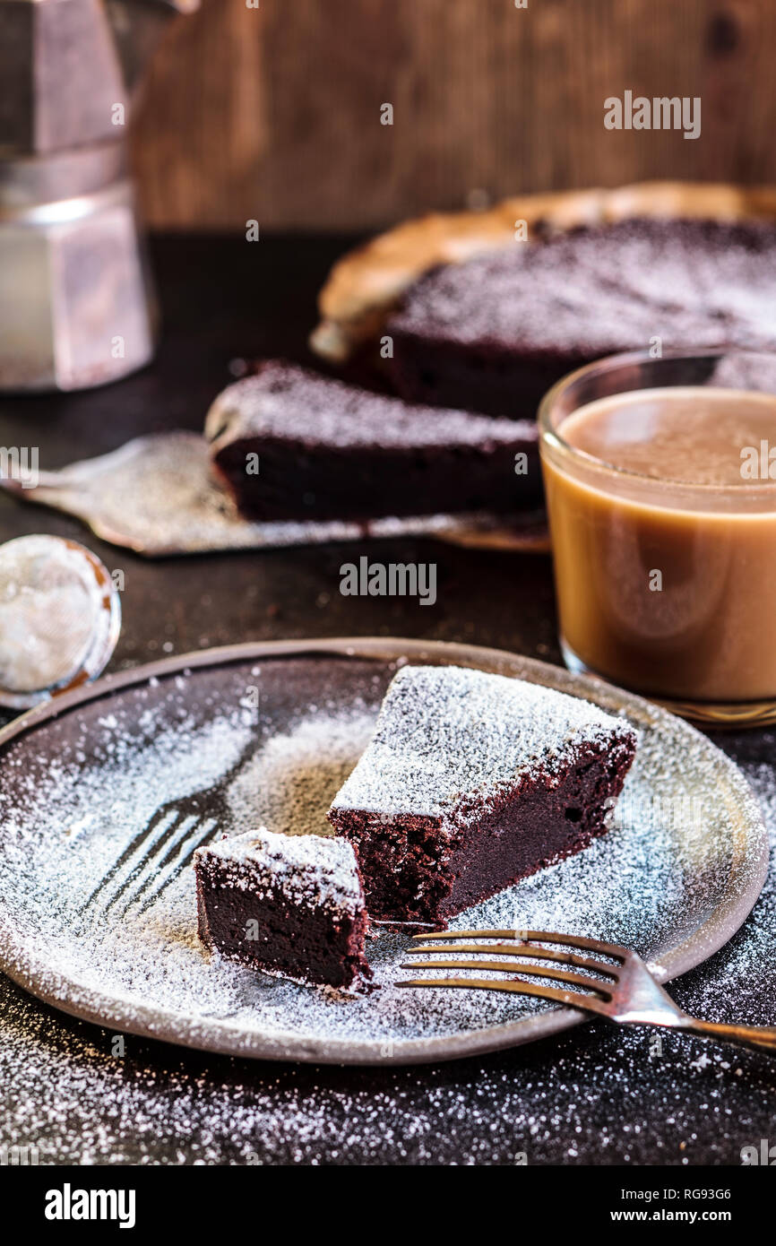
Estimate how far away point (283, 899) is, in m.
0.945
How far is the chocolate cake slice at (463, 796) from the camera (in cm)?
98.4
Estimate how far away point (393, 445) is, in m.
1.229
